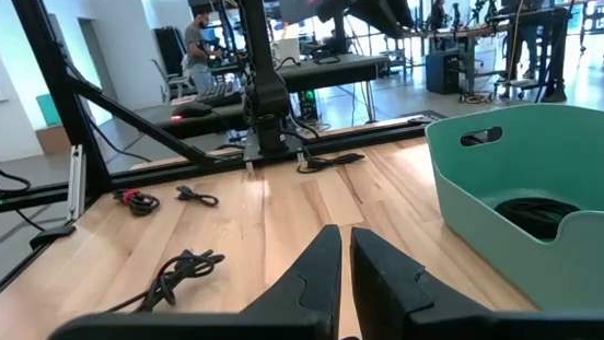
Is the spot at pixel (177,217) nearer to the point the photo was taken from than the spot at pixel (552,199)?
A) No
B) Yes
A
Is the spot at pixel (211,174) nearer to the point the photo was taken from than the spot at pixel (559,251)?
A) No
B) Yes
A
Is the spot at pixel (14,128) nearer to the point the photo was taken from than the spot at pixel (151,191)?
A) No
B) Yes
A
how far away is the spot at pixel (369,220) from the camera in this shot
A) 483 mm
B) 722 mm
A
